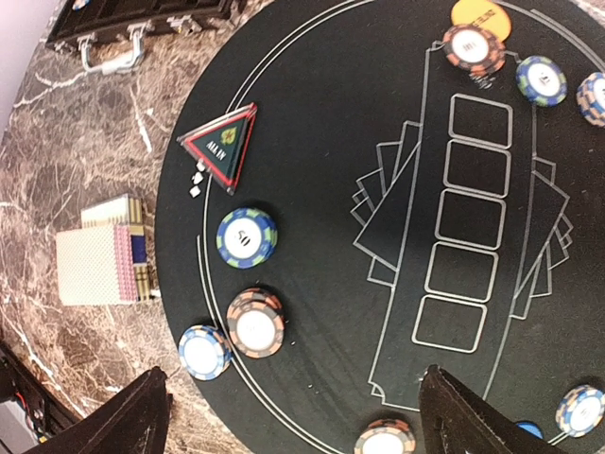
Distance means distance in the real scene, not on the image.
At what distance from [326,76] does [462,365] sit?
22.9 cm

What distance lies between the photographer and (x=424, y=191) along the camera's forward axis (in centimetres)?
20.2

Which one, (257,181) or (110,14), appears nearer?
(257,181)

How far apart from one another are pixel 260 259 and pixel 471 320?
5.84 inches

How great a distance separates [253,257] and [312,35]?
0.18 m

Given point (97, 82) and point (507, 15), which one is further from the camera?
point (97, 82)

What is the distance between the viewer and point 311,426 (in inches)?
8.28

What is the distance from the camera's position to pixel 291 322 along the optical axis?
220mm

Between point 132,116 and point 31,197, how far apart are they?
19.7cm

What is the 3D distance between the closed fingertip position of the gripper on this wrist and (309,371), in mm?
130

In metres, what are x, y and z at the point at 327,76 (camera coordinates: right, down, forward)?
(0.025, -0.113, 0.224)

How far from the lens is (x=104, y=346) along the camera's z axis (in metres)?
0.27

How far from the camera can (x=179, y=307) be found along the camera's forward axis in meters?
0.24

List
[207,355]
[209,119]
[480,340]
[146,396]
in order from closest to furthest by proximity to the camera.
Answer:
1. [146,396]
2. [480,340]
3. [207,355]
4. [209,119]

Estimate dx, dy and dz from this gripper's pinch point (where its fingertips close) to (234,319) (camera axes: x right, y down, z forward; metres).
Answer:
(-0.041, 0.012, 0.123)

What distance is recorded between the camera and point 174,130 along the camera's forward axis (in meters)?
0.26

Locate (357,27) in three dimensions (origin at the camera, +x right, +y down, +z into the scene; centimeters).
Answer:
(5.1, -15.8, 22.0)

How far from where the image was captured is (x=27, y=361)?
312 mm

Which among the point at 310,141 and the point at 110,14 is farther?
the point at 110,14

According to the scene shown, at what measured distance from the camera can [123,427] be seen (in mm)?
64

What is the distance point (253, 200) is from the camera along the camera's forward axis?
0.764 ft

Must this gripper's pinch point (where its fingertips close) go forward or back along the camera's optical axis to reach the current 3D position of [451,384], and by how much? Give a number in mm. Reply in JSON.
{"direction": "back", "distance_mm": 17}

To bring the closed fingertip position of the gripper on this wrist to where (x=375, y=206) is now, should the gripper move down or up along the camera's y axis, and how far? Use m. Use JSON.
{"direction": "up", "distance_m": 0.066}

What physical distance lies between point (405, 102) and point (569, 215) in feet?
0.48

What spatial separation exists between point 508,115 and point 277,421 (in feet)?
0.93

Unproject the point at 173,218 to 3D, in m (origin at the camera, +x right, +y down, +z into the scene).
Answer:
(-0.098, -0.008, 0.251)

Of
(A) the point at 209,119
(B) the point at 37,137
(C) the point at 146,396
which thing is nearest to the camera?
(C) the point at 146,396
